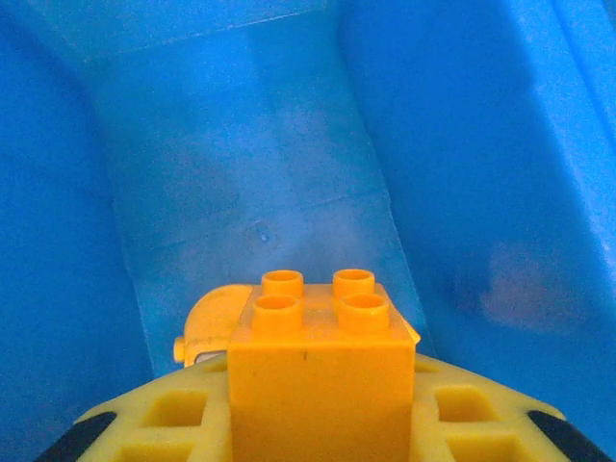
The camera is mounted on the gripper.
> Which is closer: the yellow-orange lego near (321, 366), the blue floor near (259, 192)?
Going with the yellow-orange lego.
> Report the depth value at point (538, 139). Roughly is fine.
Somewhere near 8 centimetres.
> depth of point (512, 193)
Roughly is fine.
9 centimetres, roughly.
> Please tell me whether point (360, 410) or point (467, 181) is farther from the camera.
The farther one is point (467, 181).
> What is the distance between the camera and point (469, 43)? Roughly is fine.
Looks like 9 centimetres.
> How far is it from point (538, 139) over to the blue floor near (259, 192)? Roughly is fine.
Approximately 12 centimetres.
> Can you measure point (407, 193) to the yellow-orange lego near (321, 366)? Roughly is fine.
Roughly 11 centimetres in a straight line.
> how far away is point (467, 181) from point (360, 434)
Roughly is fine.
My estimate is 8 centimetres.
